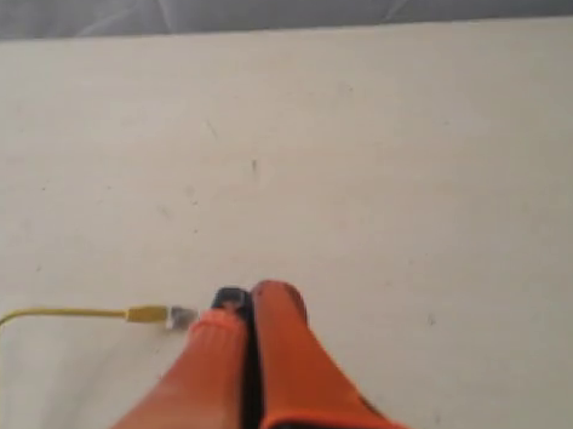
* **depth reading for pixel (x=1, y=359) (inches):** 16.1
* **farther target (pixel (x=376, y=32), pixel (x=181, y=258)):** pixel (x=376, y=32)
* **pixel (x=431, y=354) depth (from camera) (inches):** 15.8
